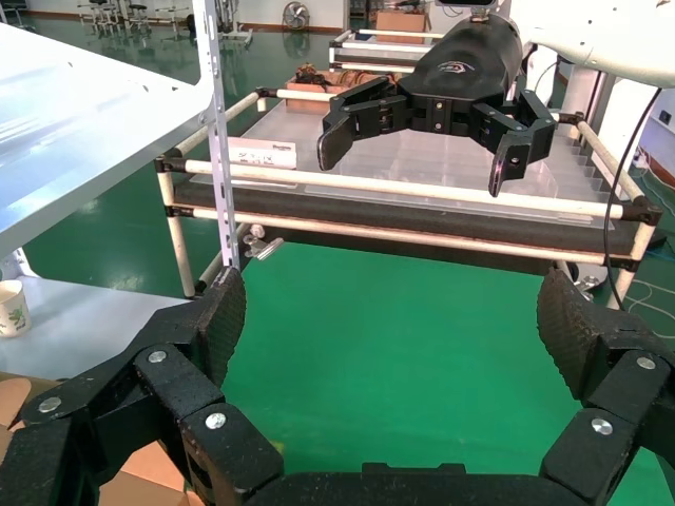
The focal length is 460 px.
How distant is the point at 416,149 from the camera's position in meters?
1.243

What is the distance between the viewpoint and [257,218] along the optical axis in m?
1.039

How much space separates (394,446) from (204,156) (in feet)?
2.869

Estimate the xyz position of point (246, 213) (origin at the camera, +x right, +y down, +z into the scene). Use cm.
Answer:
(-20.4, -8.9, 105.5)

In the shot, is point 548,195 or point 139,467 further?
point 548,195

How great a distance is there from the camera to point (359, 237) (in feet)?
3.367

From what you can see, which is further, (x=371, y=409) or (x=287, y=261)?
(x=287, y=261)

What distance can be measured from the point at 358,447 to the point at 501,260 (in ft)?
1.987

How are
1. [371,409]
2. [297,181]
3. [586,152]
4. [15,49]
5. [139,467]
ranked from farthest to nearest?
[586,152] → [297,181] → [15,49] → [371,409] → [139,467]

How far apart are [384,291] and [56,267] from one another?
189.6 cm

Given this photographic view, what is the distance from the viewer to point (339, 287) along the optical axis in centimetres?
73.6

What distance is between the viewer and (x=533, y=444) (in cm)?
50.0

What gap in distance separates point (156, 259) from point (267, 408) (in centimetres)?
177.8

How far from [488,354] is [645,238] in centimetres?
50.8

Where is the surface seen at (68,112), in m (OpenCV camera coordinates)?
(-0.335, -0.176, 0.595)

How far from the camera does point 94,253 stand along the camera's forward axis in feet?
7.180

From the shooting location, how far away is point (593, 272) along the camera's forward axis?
972 millimetres

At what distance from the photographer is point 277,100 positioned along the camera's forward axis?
163.0 centimetres

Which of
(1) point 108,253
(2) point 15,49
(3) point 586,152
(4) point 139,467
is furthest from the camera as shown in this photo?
(1) point 108,253

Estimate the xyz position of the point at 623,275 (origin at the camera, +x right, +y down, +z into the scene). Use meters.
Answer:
(0.596, 0.047, 0.910)

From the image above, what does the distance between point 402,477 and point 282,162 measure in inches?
41.65

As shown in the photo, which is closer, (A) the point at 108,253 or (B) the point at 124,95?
(B) the point at 124,95

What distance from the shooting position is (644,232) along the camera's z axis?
0.864 metres
